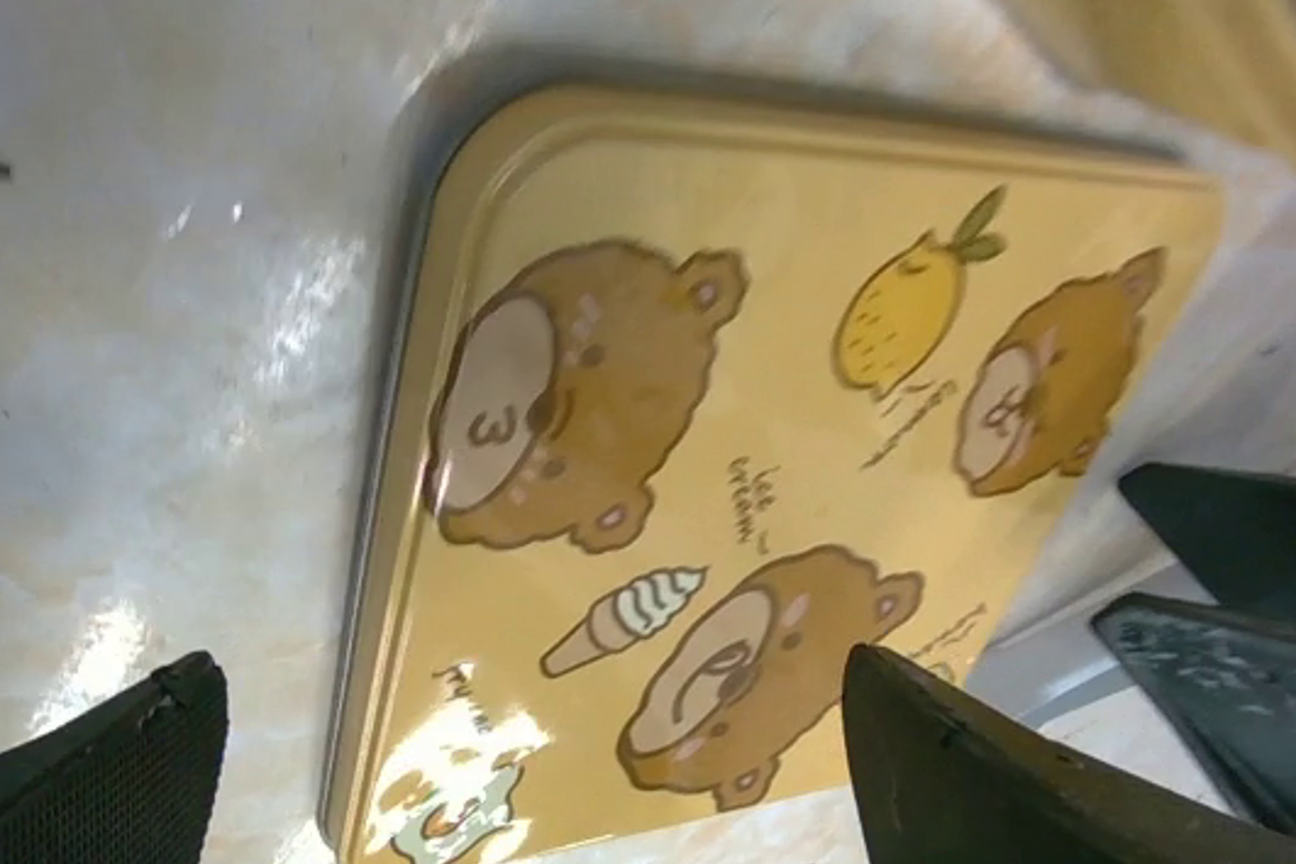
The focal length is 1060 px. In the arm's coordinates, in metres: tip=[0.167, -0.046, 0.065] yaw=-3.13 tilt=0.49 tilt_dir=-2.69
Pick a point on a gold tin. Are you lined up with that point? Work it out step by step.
Gold tin: pixel (787, 328)
Where the gripper would land: (430, 518)
Error right in the image ≈ 0.067 m
Error up in the image ≈ 0.022 m
Image right, in the arm's axes = (cos(yaw), sin(yaw)) = (cos(-3.13), sin(-3.13)) = (-1.000, -0.012)
Image up, in the arm's axes = (-sin(yaw), cos(yaw)) = (0.012, -1.000)
Move = error right * image right + error up * image up = 0.067 * (-1.000, -0.012) + 0.022 * (0.012, -1.000) = (-0.067, -0.023) m
New position = tip + move = (0.167, -0.046) + (-0.067, -0.023) = (0.100, -0.069) m
Length of the move = sqrt((-0.067)^2 + (-0.023)^2) = 0.071 m
Lined up (within 0.02 m)? 0.071 >= 0.02, so no
